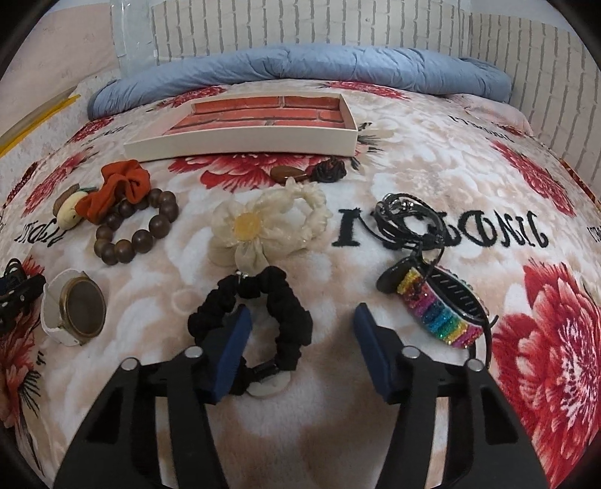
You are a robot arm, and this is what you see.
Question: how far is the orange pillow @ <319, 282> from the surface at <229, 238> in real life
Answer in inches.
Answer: orange pillow not found

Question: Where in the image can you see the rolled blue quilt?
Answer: <301, 68>

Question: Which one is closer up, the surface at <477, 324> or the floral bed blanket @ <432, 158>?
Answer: the surface at <477, 324>

